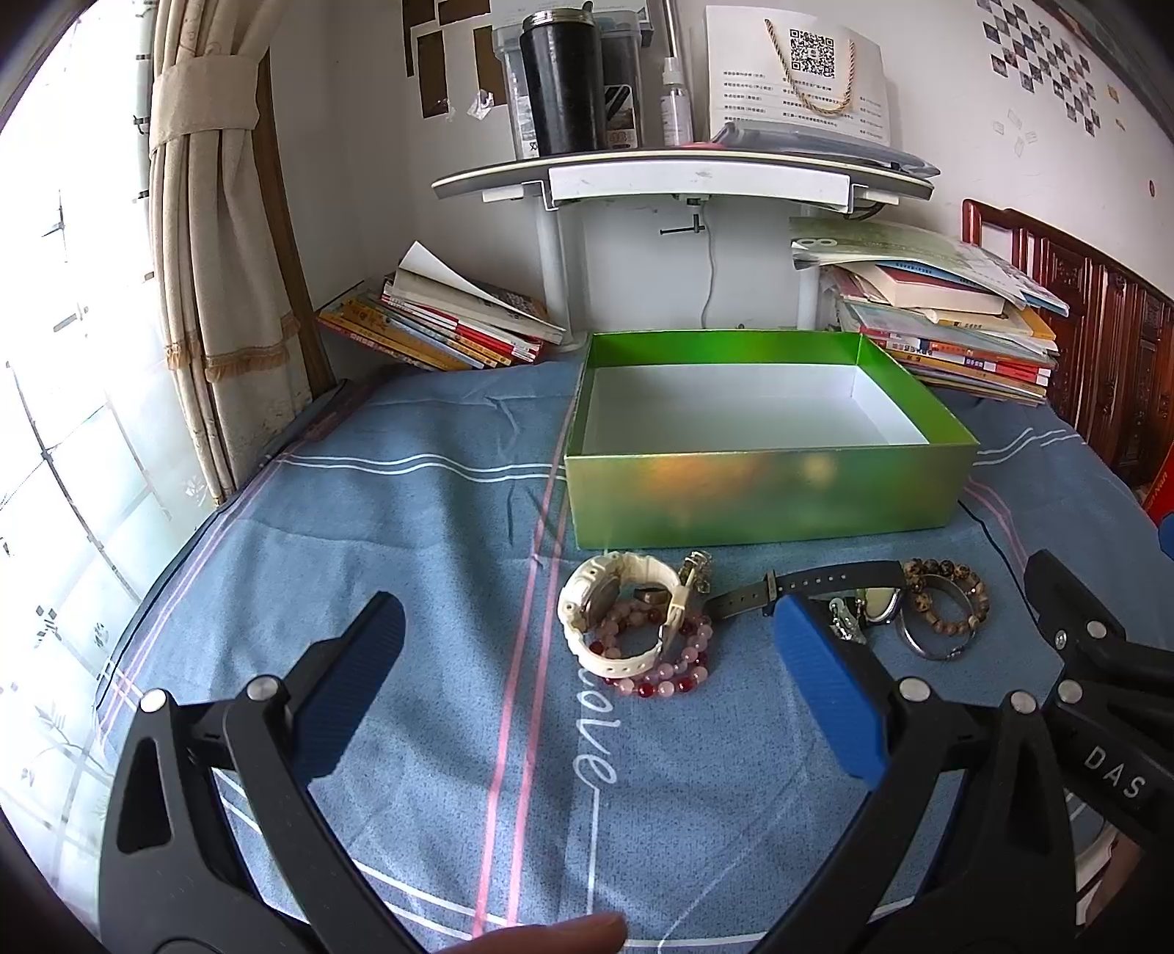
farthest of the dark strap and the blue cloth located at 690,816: the dark strap
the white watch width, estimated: 61 mm
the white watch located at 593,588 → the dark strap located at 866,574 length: 144 mm
